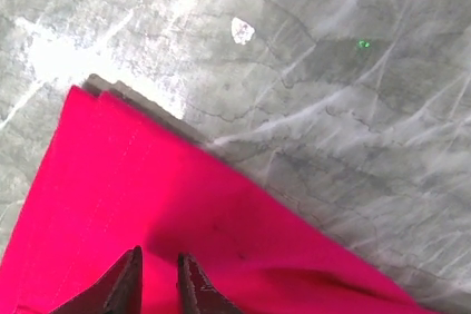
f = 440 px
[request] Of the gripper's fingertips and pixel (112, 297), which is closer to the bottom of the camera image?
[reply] Pixel (112, 297) is closer to the bottom edge than the gripper's fingertips.
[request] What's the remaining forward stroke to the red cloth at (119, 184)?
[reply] 2.7 cm from the fingertips.
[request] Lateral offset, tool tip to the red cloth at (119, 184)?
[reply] I'd say 1.5 cm left.
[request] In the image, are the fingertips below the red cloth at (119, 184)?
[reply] Yes.
